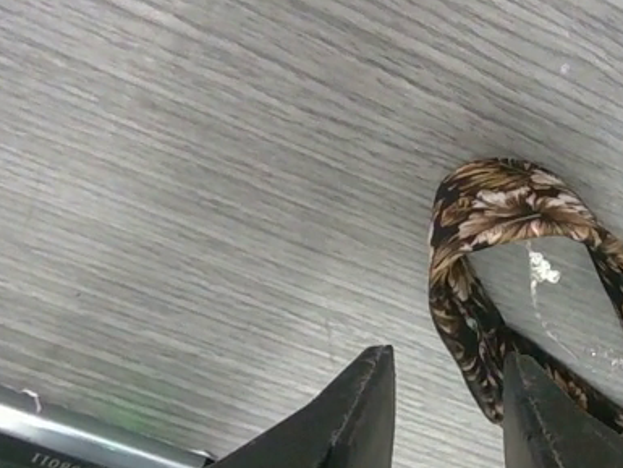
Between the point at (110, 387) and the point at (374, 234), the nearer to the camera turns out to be the point at (374, 234).
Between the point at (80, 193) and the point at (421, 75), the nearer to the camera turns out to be the point at (421, 75).
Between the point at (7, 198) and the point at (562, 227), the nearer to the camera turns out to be the point at (562, 227).
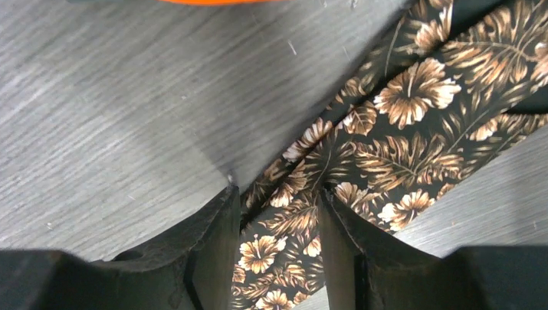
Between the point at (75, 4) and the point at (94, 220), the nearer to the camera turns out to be the point at (75, 4).
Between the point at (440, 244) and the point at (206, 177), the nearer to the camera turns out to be the point at (206, 177).
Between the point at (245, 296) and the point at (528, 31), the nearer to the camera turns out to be the point at (528, 31).
